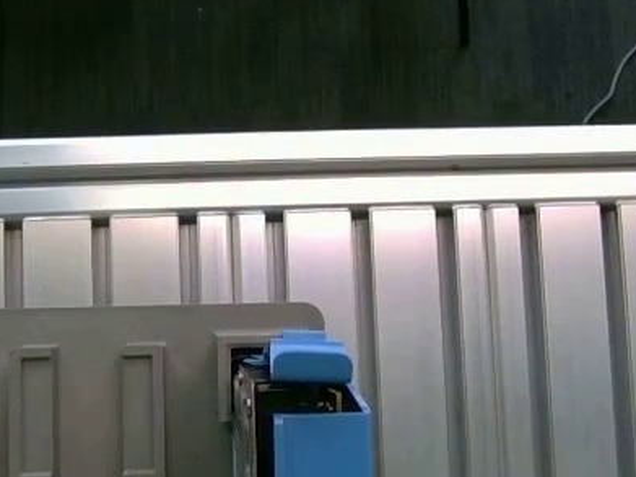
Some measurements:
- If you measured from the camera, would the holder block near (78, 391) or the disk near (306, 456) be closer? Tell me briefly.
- Closer: the disk
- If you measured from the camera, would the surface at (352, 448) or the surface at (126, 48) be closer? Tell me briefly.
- Closer: the surface at (352, 448)
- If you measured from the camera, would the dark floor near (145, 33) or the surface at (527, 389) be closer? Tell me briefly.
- Closer: the surface at (527, 389)
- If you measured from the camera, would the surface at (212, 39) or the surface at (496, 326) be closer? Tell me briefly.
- Closer: the surface at (496, 326)
